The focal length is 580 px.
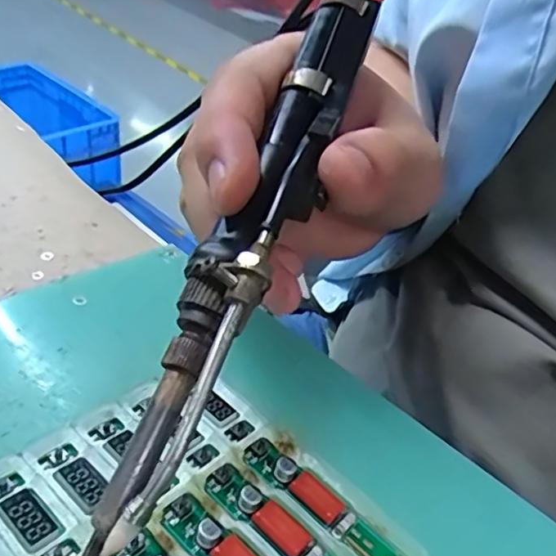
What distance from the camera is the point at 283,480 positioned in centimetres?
17.7

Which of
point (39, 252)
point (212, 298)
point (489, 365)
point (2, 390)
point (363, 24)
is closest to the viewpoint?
point (212, 298)

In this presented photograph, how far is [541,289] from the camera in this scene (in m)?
0.240

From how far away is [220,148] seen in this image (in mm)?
158

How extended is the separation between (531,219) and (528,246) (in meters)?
0.011

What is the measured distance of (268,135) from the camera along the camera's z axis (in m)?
0.177

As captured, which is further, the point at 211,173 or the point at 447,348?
the point at 447,348

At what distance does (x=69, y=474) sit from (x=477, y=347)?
0.176 m

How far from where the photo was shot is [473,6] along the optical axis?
0.746 ft

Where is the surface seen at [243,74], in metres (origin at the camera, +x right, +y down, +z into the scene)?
(-0.011, -0.061, 0.177)

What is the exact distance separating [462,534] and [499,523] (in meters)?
0.015

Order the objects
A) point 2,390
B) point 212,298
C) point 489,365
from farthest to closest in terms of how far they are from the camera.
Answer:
point 489,365, point 2,390, point 212,298

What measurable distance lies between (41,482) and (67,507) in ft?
0.037

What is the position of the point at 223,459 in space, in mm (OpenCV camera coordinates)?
(-17, 56, 176)

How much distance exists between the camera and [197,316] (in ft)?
0.501

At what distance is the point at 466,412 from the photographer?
0.247 meters

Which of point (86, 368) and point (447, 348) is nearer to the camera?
point (86, 368)

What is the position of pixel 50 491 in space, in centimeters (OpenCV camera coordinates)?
(-6.2, 5.8, 15.2)

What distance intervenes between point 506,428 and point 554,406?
2.0cm

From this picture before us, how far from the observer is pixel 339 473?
0.181 m

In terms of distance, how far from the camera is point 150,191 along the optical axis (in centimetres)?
122.4

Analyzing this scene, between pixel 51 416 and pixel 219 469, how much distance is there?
5.3cm

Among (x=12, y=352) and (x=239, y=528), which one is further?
(x=12, y=352)
